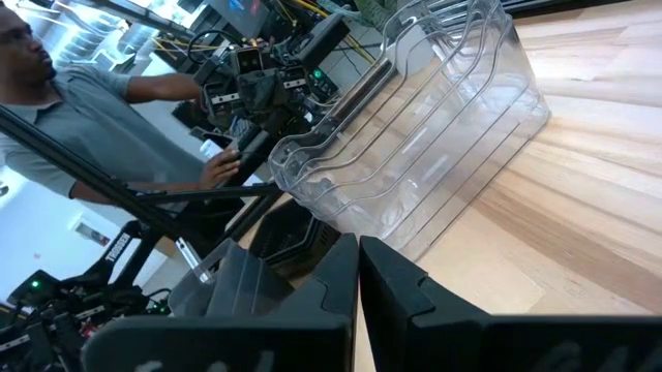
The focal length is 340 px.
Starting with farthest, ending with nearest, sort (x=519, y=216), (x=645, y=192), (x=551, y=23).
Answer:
1. (x=551, y=23)
2. (x=519, y=216)
3. (x=645, y=192)

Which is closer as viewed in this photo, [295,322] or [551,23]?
[295,322]

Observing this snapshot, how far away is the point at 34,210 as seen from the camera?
11.355 feet

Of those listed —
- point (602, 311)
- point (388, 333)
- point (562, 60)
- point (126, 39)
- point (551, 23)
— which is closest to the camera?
point (388, 333)

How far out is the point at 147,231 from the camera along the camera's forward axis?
2.508 ft

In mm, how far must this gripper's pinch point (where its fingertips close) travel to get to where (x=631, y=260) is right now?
201

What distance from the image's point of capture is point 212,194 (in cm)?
73.6

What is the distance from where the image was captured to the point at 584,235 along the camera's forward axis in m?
0.23

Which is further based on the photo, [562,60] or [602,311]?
[562,60]

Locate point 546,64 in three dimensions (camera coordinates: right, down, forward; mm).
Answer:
(254, -143, 386)

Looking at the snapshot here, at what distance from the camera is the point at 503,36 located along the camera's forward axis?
0.29 m

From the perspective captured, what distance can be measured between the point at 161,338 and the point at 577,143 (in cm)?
34.7

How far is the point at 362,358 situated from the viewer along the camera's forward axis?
0.30 metres

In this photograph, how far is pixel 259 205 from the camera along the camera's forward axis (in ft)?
2.58

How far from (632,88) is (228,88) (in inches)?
20.41

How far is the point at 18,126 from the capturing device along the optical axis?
62.5cm

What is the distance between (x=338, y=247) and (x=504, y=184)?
0.28 meters

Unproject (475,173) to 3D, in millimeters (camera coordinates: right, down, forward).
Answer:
(146, -14, 332)

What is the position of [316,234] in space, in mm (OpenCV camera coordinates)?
(-16, 60, 433)

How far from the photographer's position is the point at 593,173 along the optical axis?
258mm

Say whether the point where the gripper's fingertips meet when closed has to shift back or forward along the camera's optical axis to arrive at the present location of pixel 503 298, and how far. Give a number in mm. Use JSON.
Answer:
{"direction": "forward", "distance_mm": 137}

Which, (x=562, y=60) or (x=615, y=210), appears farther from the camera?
(x=562, y=60)

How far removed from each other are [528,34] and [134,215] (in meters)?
0.79

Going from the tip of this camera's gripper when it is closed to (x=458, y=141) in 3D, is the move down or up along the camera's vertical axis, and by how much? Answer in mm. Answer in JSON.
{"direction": "up", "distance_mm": 62}

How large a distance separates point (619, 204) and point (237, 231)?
0.70 meters

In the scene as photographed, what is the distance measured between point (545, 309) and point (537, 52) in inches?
13.40

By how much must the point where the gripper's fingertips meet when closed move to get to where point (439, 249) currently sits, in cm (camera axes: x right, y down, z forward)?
(9.6, 4.2, 21.3)
